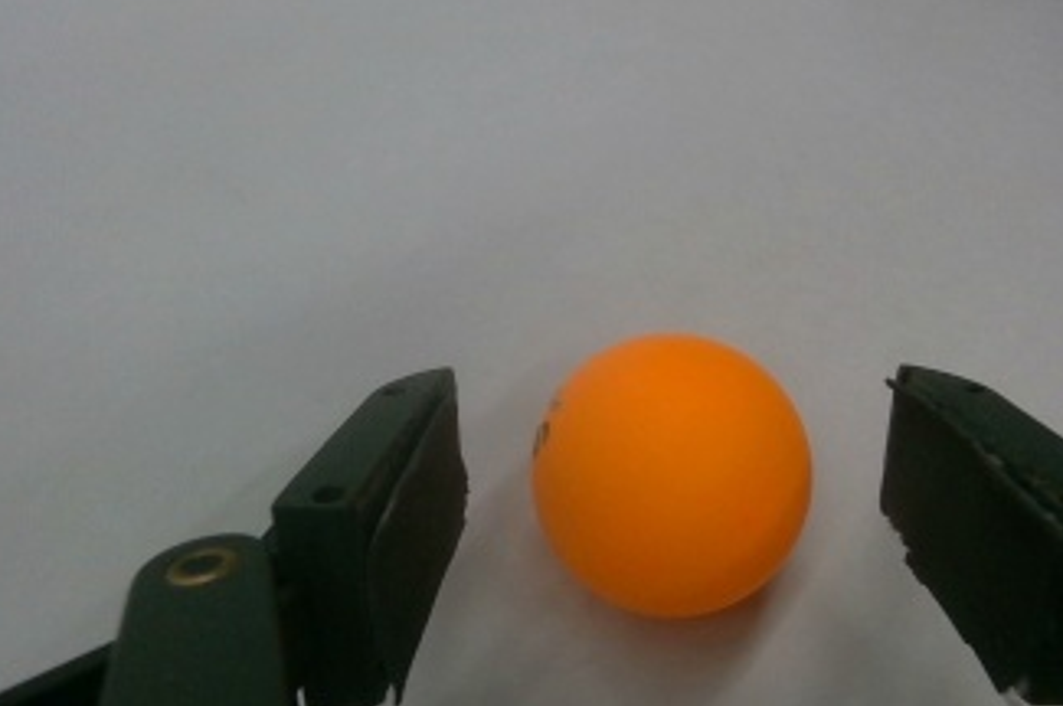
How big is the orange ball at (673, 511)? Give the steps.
Actual span ≈ 3.9 cm
Endpoints: (673, 335), (673, 619)
Span in pixels = 619 − 335 = 284 px
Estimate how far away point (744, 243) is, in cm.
16.4
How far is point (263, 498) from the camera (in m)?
0.12
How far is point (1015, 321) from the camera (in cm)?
15.8
